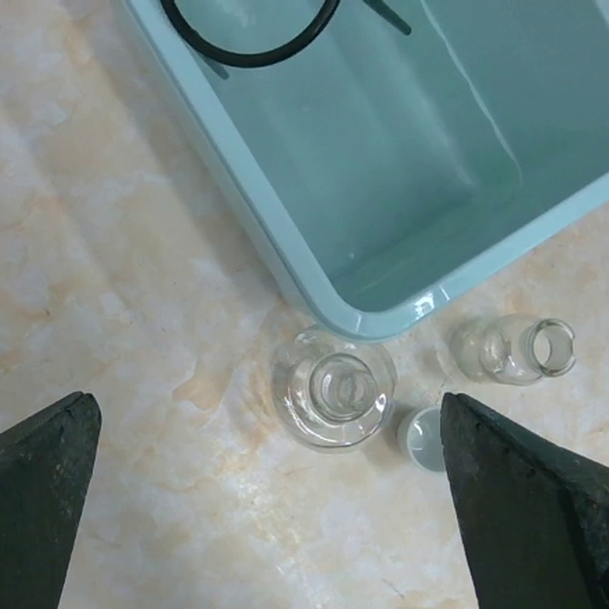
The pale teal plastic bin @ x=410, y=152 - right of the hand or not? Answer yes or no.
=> Yes
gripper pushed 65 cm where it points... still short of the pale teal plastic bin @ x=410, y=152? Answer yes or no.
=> No
